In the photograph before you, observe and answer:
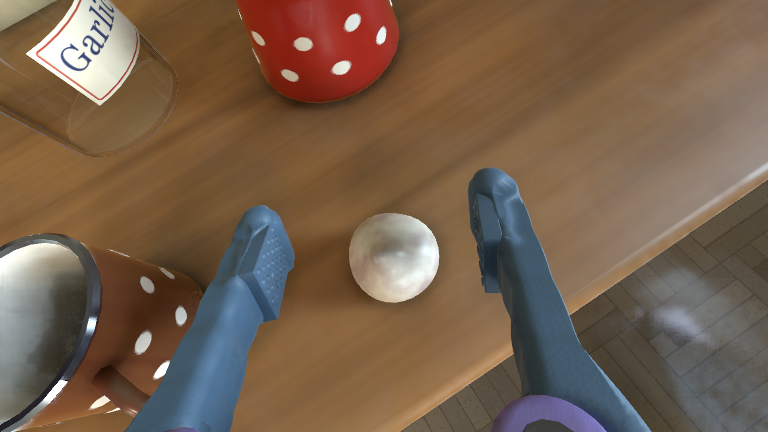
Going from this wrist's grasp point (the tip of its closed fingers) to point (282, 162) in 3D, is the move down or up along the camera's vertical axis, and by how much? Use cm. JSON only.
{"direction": "up", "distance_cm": 3.6}

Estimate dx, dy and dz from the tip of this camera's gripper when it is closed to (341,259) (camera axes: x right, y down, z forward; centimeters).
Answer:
(-2.0, 2.3, 5.3)

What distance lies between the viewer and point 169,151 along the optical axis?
238mm

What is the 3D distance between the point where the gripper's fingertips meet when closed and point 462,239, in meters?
0.066

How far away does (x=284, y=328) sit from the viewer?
18.0 cm

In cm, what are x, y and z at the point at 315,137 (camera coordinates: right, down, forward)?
(-4.5, -5.2, 22.2)

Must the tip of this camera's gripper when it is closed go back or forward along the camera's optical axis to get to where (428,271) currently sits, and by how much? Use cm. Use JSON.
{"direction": "forward", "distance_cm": 1.9}

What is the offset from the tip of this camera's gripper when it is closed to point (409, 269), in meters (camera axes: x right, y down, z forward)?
(0.015, 0.022, 0.014)

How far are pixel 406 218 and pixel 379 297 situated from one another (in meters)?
0.039

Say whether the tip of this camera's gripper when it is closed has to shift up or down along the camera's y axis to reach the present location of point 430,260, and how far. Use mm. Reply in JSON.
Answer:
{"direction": "down", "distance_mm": 19}

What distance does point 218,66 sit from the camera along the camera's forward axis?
0.261 metres

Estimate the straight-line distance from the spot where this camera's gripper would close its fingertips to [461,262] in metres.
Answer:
0.065

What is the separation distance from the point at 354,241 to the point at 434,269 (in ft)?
0.131

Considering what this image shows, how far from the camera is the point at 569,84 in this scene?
20.5 cm

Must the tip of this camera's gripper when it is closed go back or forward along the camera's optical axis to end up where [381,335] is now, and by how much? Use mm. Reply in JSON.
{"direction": "forward", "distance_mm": 35}

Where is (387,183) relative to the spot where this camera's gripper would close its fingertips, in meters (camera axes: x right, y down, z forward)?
(0.005, -0.021, 0.065)

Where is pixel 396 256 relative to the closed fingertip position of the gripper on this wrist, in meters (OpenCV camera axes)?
(0.009, 0.016, 0.012)

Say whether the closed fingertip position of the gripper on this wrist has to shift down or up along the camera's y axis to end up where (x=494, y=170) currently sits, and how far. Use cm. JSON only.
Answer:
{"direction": "up", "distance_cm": 1.8}

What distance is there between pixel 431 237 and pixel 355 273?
4.0 cm

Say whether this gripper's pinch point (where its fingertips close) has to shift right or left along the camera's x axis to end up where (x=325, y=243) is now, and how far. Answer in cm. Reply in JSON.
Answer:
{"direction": "left", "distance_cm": 3.0}
